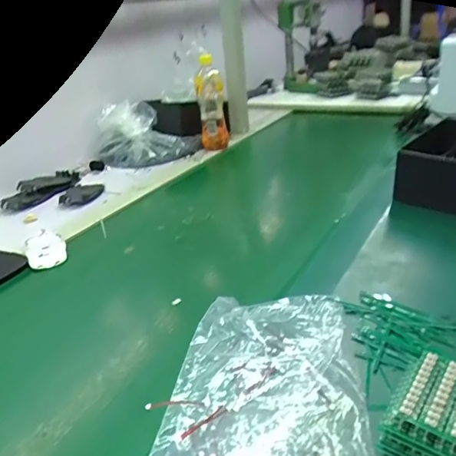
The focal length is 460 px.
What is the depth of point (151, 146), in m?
1.06
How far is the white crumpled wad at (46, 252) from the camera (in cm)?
72.5
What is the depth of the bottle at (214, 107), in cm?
110.4
